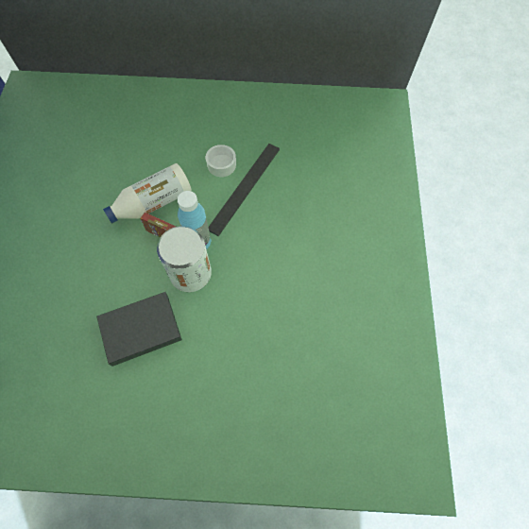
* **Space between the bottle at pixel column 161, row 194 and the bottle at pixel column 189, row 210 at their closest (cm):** 7
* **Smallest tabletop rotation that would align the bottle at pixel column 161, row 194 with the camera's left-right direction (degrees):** 33
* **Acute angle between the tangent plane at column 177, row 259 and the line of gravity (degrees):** 90
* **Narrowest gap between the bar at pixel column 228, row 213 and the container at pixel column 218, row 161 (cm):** 3
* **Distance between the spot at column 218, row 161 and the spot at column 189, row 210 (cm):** 24
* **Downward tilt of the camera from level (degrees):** 66
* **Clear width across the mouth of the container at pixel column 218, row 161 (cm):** 5
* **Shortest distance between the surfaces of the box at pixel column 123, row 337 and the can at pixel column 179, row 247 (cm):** 2
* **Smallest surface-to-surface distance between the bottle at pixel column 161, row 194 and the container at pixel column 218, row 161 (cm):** 6
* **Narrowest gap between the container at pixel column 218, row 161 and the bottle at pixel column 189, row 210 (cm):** 12
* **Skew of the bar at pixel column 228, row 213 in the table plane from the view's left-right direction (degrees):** 60
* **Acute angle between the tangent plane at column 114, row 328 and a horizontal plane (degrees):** 0
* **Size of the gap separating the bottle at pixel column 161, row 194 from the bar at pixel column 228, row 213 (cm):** 7
